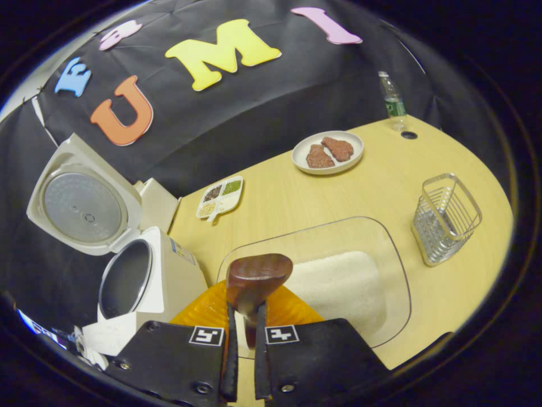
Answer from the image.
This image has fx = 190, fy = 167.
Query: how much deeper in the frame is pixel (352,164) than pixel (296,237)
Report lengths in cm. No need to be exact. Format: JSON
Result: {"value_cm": 6}
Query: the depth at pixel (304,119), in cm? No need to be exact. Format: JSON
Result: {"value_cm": 60}
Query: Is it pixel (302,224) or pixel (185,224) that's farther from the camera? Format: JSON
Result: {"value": "pixel (185,224)"}
